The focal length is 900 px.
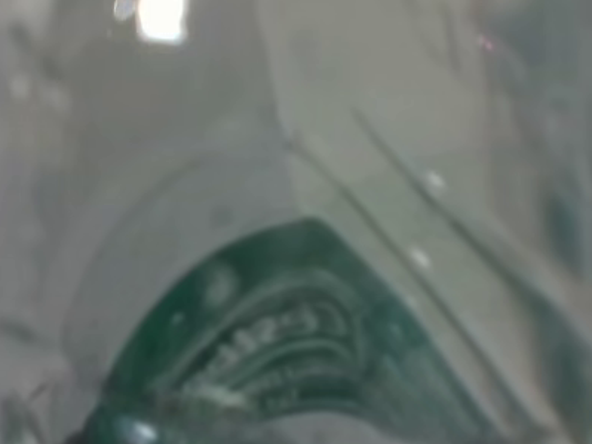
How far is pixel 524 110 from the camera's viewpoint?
33.7cm

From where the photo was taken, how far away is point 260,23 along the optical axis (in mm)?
330

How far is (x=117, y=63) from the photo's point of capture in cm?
32.0

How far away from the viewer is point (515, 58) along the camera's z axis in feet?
1.109

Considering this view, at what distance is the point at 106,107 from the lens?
0.318 meters

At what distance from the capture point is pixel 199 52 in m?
0.325

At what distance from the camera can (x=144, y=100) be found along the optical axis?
1.051 ft

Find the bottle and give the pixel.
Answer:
(337, 337)

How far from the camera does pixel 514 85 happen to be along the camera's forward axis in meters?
0.338
